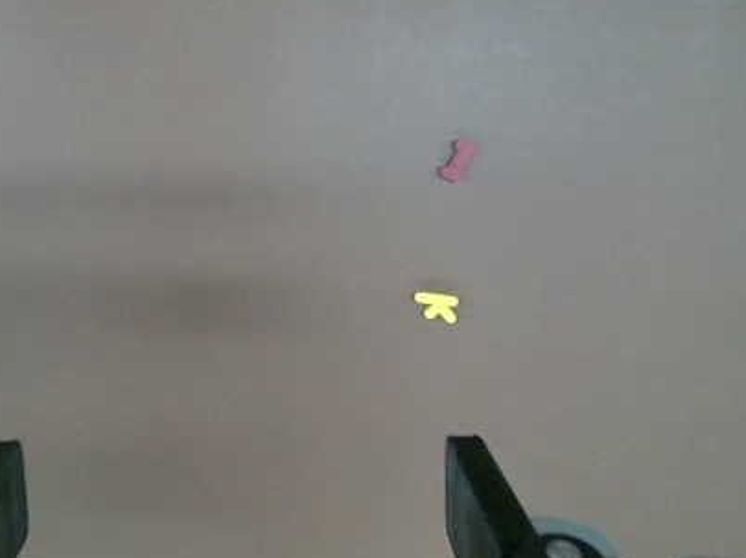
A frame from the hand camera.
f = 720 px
How far back from the lens is the small red squiggle at (x=459, y=162) in cm?
About 55.9 centimeters.
From the tips of the fingers, how far is it to the tiny yellow letter at (x=437, y=304) in cm?
The gap is 42.7 centimeters.
Which way must you shift to be aligned with the small red squiggle at (x=459, y=162): left or right?
I'd say right.
